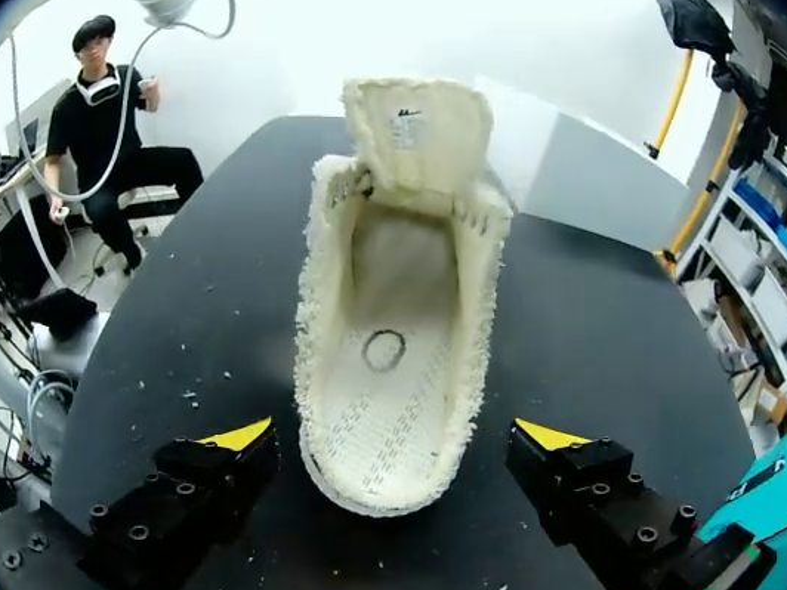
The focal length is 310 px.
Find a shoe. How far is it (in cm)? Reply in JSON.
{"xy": [395, 306], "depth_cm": 20.0}
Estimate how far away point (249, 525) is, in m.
0.109
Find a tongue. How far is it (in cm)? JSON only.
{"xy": [417, 130], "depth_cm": 16.6}
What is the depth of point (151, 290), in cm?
18.5
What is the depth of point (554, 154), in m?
0.295
